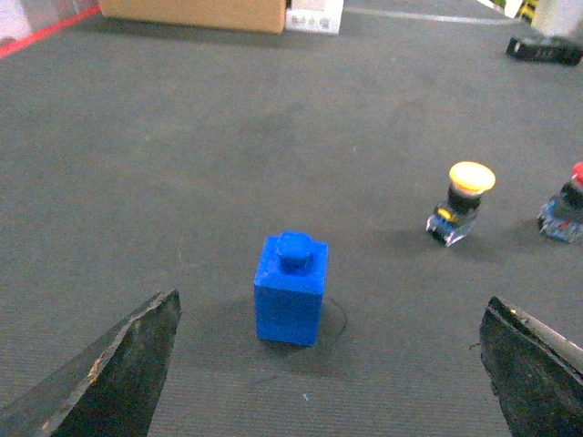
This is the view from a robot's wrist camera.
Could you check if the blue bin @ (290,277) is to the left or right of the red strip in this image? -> right
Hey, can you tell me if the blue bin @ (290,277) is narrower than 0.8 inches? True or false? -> false
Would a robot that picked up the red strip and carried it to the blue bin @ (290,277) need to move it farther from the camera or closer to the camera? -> closer
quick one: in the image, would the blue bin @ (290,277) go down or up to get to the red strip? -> up
